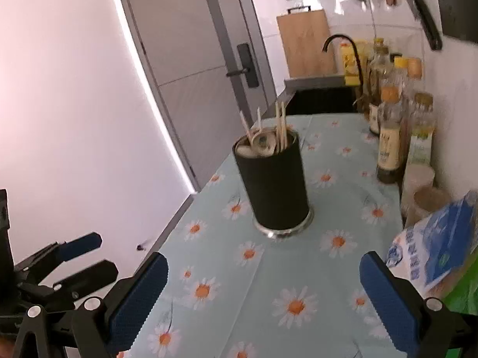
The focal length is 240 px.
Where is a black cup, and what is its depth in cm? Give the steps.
Position in the image: (274, 182)
Opposite edges: (245, 188), (304, 179)
Size in the image = sqrt((304 - 245)**2 + (188 - 179)**2) = 60 px
True size ~ 9.6 cm
Depth = focal length * true size / size in the image = 240 * 9.6 / 60 = 38.4 cm
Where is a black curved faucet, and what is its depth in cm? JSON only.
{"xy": [337, 35], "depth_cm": 85.3}
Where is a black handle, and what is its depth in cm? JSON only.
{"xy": [427, 21], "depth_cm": 24.3}
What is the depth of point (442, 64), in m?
0.263
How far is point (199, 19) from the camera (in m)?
1.147
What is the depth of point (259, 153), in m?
0.404
